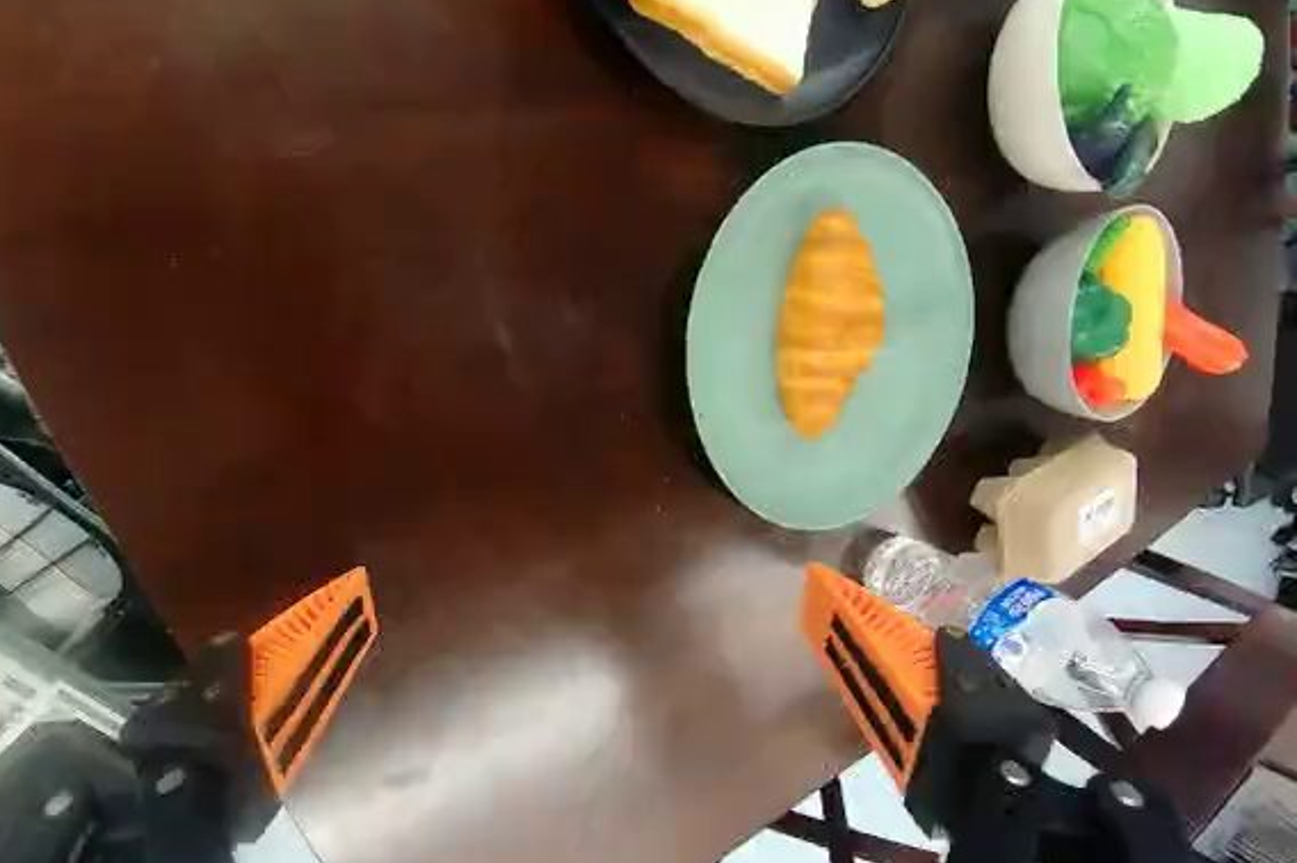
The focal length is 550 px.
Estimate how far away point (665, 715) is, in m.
0.402
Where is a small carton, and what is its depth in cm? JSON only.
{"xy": [1058, 514], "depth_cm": 44.3}
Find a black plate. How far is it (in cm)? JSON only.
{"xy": [843, 71], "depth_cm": 34.5}
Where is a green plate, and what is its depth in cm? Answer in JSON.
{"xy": [736, 407], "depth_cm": 37.0}
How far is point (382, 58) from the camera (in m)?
0.258
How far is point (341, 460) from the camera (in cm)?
28.3
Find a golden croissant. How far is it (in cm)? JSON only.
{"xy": [834, 323], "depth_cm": 34.3}
